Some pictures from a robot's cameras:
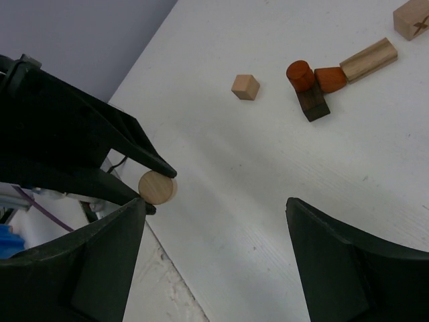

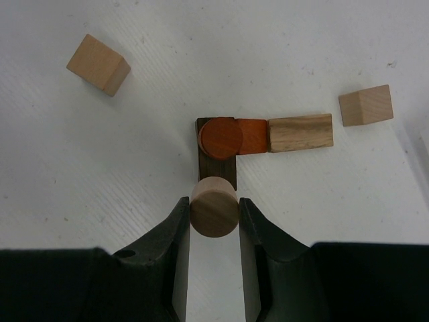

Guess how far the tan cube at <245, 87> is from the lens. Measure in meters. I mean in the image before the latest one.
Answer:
Looks like 0.401 metres.
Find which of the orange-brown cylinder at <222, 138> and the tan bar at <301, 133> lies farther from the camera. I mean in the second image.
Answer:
The tan bar, it's more distant.
